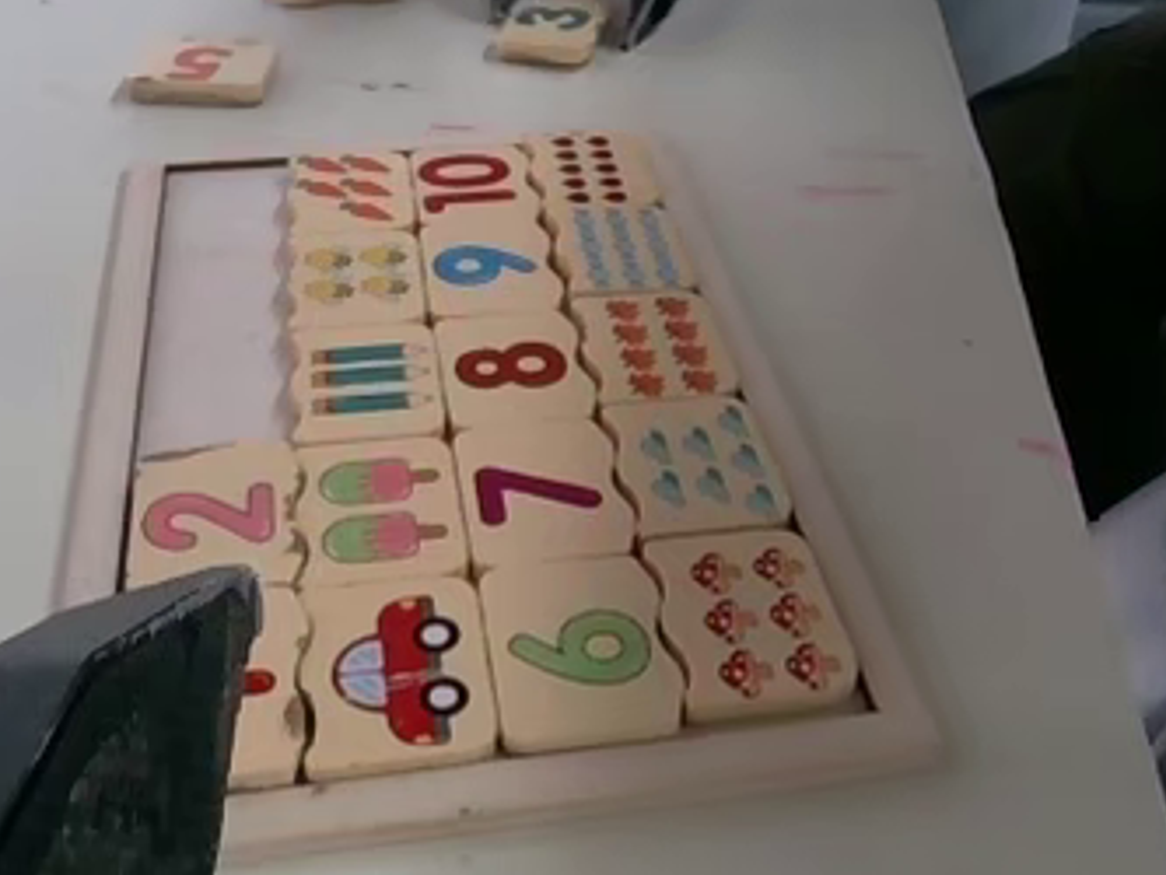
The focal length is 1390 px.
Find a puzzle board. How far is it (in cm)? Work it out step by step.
Position in the image: (449, 386)
Endpoints: (67, 531), (803, 437)
Apparent span = √((803 - 67)² + (531 - 437)²) = 742 px
True span ≈ 13.2 cm
Depth = focal length × true span / apparent span = 1390 × 13.2 / 742 = 24.7 cm
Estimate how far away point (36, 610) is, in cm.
22.0
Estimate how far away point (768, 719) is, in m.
0.208
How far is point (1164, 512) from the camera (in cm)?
50.7
